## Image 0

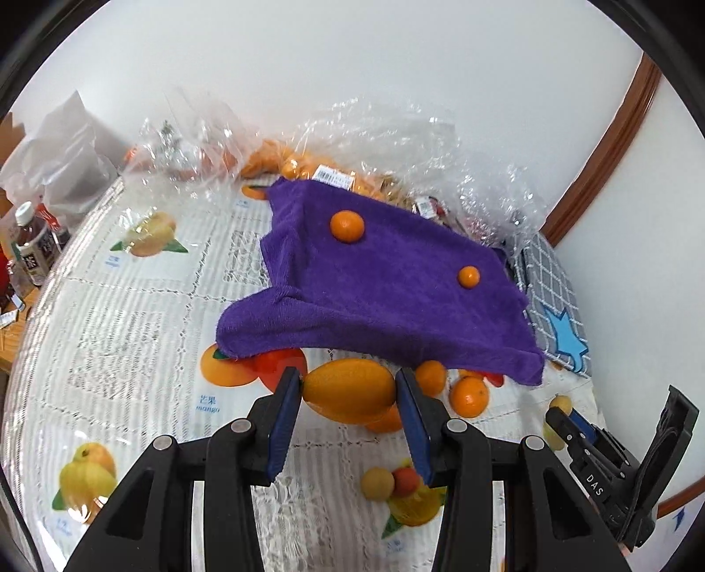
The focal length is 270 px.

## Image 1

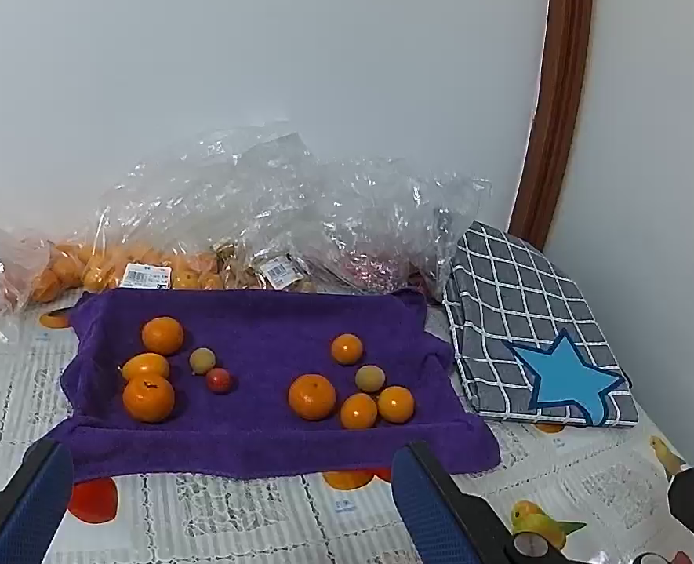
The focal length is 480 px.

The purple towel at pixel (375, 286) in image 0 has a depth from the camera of 0.292 meters.
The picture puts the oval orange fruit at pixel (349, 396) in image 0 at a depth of 0.108 meters.
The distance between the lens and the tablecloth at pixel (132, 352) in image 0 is 0.156 meters.
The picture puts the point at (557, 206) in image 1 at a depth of 0.803 meters.
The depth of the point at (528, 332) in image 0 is 0.313 meters.
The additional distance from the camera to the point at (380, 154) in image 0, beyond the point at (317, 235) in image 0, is 0.091 meters.
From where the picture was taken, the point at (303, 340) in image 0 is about 0.215 meters away.
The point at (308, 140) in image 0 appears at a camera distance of 0.355 meters.
